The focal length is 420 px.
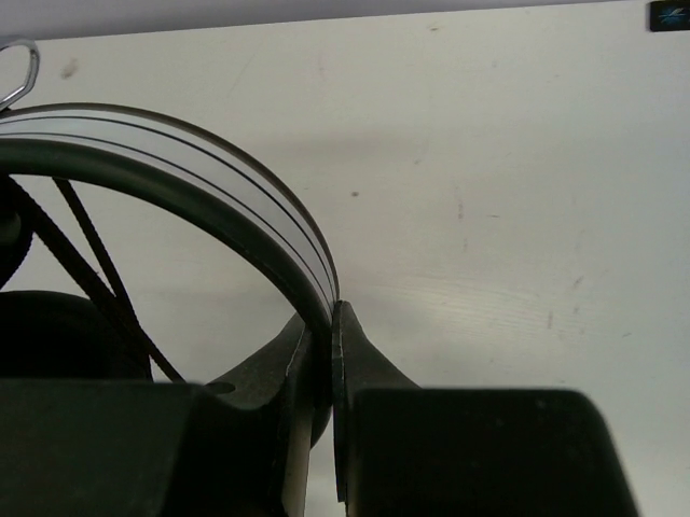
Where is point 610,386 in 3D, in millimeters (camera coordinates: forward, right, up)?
(367, 233, -107)

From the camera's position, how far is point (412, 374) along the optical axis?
1.346 feet

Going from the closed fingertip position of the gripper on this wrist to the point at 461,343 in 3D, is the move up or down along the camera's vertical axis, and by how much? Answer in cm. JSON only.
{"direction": "down", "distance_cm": 5.8}

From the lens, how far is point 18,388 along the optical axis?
35mm

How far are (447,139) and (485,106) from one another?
52mm

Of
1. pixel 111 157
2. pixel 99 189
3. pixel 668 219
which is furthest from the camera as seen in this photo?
pixel 99 189

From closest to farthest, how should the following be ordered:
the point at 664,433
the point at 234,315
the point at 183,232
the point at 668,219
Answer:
the point at 664,433 < the point at 668,219 < the point at 234,315 < the point at 183,232

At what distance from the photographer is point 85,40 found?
59.6 centimetres

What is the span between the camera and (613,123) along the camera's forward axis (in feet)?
1.33

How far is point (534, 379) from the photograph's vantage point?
383mm

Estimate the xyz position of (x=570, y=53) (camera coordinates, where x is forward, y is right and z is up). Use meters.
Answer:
(0.425, 0.230, 0.216)

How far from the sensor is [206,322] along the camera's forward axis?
0.47 m

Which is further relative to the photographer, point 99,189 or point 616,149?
point 99,189

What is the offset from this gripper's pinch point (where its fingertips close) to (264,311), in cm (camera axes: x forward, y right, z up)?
(30.9, -8.1, -3.4)

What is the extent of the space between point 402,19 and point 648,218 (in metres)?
0.33

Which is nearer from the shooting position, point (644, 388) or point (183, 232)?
point (644, 388)

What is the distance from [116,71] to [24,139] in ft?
1.94

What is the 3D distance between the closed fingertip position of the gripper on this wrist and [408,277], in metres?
0.29

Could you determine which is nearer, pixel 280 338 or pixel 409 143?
pixel 280 338

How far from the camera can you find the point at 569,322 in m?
0.38

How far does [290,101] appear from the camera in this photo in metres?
0.50

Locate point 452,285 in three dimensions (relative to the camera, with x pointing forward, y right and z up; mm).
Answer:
(415, 105, -21)

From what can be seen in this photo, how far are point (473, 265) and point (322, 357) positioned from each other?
34.3 cm

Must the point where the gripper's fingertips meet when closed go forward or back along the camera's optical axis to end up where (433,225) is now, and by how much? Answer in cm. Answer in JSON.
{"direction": "forward", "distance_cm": 28.1}

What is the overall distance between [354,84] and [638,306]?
0.36 meters

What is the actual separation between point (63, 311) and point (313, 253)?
132 millimetres

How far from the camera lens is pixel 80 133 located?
0.09 meters
